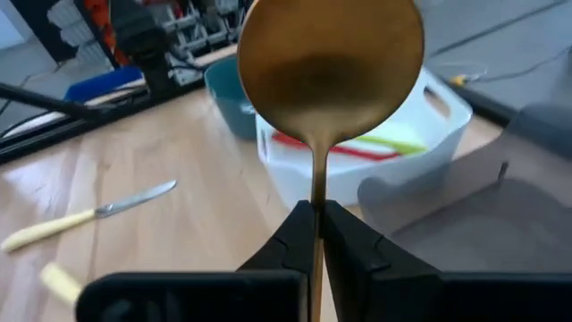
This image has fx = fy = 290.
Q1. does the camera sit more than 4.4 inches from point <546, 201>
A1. yes

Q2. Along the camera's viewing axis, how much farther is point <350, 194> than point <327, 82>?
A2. approx. 8.2 inches

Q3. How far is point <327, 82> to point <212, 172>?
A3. approx. 12.6 inches

